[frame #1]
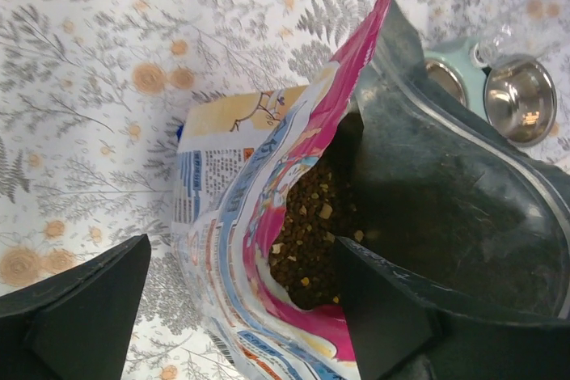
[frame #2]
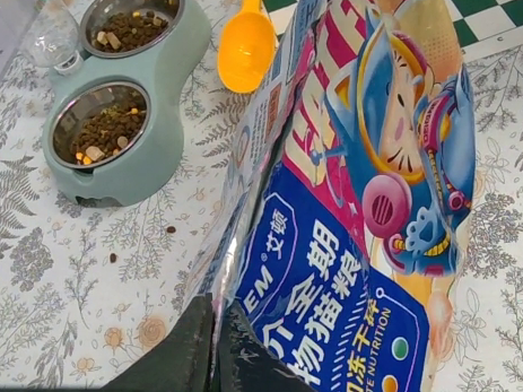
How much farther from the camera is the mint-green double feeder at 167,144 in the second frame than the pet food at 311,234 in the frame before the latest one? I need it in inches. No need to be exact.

7

